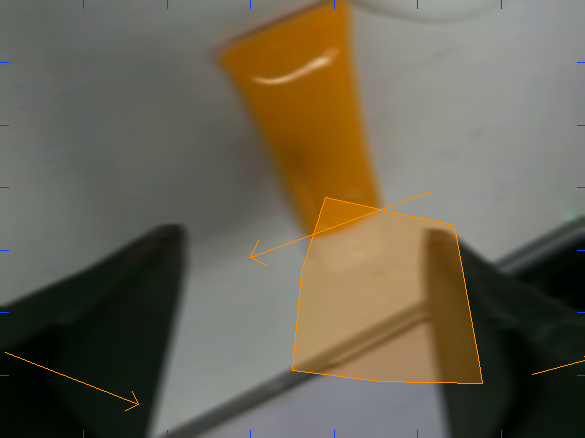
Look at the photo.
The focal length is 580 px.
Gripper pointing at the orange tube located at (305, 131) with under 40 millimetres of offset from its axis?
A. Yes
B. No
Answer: A
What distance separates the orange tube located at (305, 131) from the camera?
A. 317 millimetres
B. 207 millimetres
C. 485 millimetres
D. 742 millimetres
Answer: B
